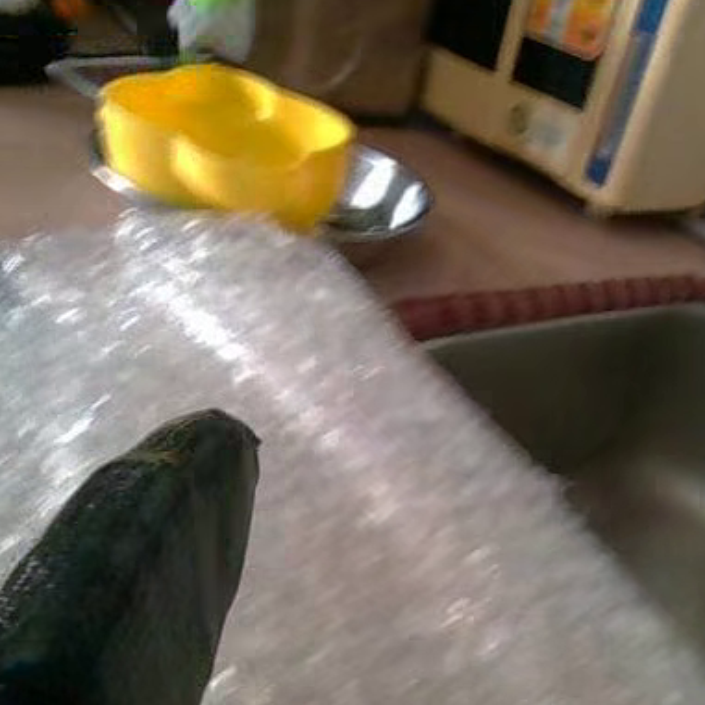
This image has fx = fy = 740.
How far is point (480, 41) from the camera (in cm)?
52.7
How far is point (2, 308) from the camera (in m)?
0.23
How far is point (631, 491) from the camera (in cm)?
51.2
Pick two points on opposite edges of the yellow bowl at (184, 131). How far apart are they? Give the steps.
Actual size: about 10.3 cm
Opposite edges: (99, 114), (344, 165)
Apparent size = sqrt((344 - 99)^2 + (165 - 114)^2) = 250 px
